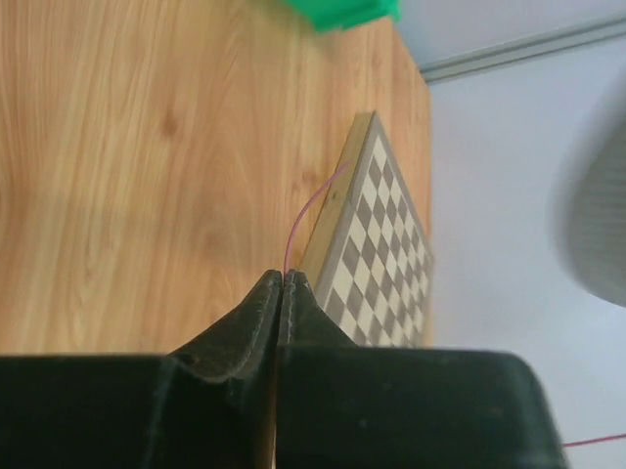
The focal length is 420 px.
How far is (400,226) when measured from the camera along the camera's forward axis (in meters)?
0.537

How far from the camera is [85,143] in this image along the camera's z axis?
0.204 meters

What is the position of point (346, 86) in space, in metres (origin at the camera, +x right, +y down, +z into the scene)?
(0.038, -0.169, 0.479)

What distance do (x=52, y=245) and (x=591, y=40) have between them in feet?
2.700

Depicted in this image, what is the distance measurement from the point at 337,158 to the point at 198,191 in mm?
212

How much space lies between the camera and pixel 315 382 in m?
0.032

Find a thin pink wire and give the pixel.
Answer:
(313, 198)

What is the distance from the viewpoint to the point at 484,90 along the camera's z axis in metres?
0.769

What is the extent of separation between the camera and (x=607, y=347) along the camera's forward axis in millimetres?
602

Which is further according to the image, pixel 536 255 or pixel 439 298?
pixel 439 298

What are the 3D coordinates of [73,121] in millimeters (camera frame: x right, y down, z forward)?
(-117, -55, 199)

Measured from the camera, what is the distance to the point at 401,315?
51.5 centimetres

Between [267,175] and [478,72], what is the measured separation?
24.06 inches

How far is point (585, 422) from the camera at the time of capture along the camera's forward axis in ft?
1.955

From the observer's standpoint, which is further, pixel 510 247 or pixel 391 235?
pixel 510 247

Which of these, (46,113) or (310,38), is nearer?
(46,113)

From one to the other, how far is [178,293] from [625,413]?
63.2 centimetres

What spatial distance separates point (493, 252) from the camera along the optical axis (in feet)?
2.305
